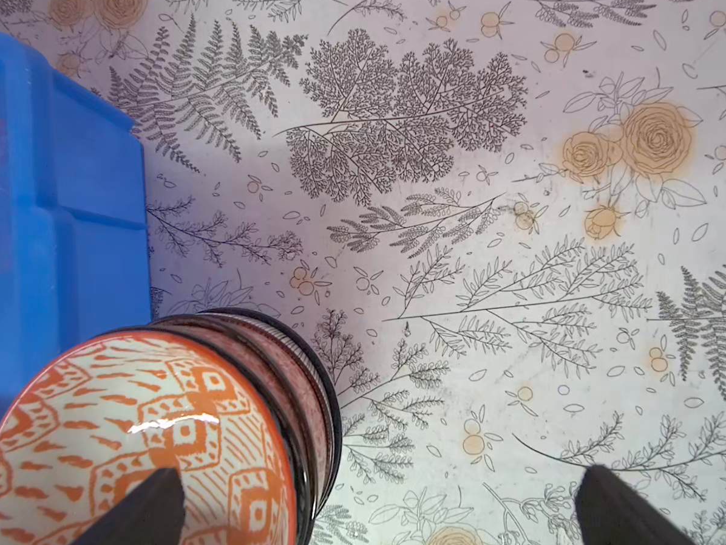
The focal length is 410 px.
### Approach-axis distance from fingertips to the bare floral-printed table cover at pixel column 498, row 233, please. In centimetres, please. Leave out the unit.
17.1

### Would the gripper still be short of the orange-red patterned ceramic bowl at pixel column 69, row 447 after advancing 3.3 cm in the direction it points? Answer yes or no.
yes

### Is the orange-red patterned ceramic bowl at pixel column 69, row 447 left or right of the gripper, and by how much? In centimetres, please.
12.9 to the left

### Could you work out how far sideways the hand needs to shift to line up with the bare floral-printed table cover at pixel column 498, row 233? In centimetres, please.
7.6 to the right

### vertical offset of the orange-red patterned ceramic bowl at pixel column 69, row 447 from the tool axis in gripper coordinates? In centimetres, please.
5.6 down

